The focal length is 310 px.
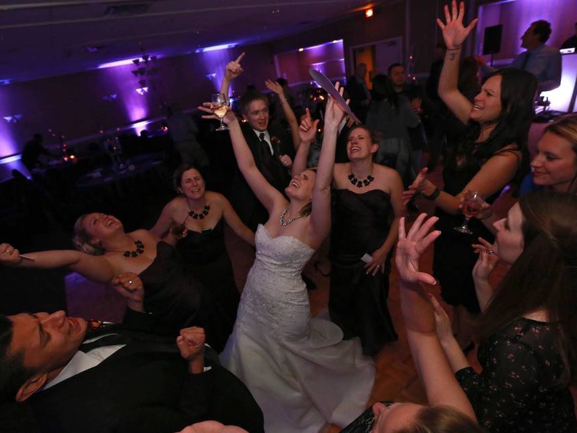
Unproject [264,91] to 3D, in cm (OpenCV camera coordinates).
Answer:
(-121, -630, 1577)

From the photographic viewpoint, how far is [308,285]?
133 inches

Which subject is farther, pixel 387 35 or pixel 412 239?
pixel 387 35

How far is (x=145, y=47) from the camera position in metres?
8.22

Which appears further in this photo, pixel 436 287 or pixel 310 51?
pixel 310 51

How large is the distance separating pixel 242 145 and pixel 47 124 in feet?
37.8

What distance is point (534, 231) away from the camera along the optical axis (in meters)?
1.02

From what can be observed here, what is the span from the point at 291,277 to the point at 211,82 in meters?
14.8

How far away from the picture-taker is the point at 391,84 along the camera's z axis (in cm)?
403

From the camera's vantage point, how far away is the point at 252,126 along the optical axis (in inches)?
112

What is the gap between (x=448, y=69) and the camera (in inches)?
82.3

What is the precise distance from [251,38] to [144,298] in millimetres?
12495

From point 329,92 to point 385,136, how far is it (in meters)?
2.94

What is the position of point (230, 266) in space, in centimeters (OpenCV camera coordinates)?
(-48, 41, 256)

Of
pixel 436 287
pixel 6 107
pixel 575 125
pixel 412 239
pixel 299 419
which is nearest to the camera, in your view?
pixel 412 239

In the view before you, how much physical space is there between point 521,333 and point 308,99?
346 cm

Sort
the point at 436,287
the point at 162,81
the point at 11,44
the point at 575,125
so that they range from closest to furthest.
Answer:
the point at 575,125 < the point at 436,287 < the point at 11,44 < the point at 162,81

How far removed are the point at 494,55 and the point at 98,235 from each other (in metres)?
10.4

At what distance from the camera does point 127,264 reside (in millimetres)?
2018

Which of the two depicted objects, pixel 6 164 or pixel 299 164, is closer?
pixel 299 164

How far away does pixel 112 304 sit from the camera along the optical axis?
3688 millimetres

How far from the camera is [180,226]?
229 cm

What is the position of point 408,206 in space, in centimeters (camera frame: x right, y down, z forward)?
(173, -15, 457)
